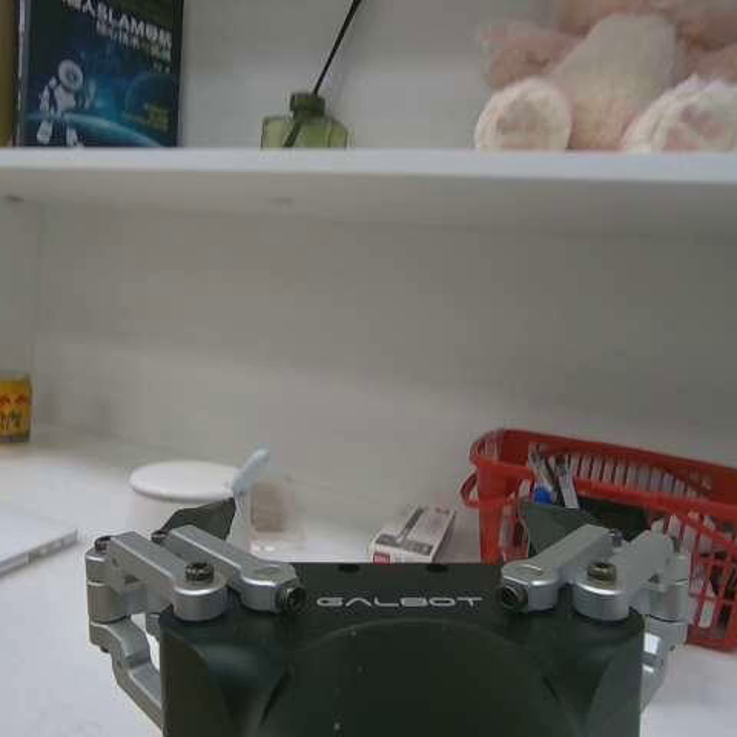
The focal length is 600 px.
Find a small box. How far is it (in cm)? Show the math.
Position in the image: (412, 538)
Edges: (376, 534), (447, 534)
Span in pixels = 447 − 376 = 71 px
Real span ≈ 7.0 cm
Depth = focal length × real span / span in pixels = 600 × 7.0 / 71 = 59.2 cm
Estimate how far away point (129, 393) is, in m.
0.854
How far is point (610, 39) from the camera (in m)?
0.496
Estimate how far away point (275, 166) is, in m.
0.474
